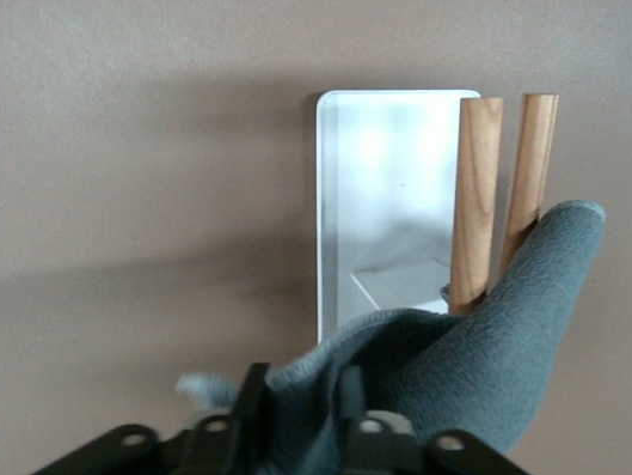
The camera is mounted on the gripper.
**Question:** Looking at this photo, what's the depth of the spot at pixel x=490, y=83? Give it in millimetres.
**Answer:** approximately 289 millimetres

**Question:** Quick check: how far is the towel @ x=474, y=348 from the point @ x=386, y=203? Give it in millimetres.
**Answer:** approximately 148 millimetres

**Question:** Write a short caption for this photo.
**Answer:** Gripper holding a cloth near a white tray

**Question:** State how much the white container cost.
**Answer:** Can't tell from the photo

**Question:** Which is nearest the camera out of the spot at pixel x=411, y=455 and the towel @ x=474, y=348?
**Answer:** the spot at pixel x=411, y=455

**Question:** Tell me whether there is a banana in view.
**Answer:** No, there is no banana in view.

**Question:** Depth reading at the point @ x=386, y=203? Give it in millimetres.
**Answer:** approximately 293 millimetres

